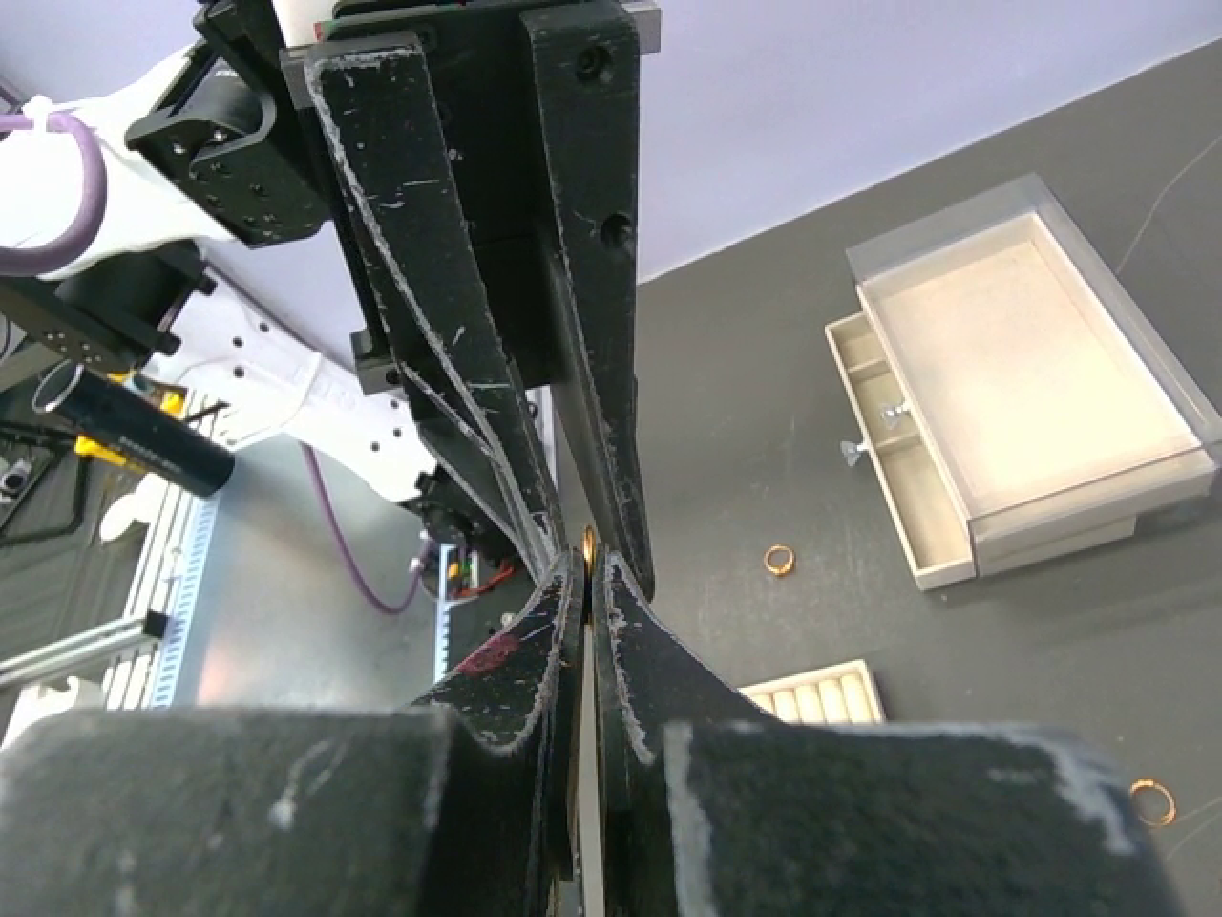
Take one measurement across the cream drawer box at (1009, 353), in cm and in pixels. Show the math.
Actual span ≈ 25.1 cm
Opposite edges: (951, 208), (1087, 547)
Span in the image = √((1087 - 951)² + (547 - 208)²) = 365 px
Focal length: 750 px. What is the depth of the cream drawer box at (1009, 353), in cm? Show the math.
Depth = focal length · actual span / span in the image = 750 · 25.1 / 365 = 51.6 cm
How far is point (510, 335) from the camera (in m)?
0.196
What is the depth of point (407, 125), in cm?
13.8
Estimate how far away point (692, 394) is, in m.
0.682
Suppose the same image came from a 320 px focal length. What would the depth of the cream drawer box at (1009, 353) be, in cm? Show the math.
Depth = focal length · actual span / span in the image = 320 · 25.1 / 365 = 22.0 cm
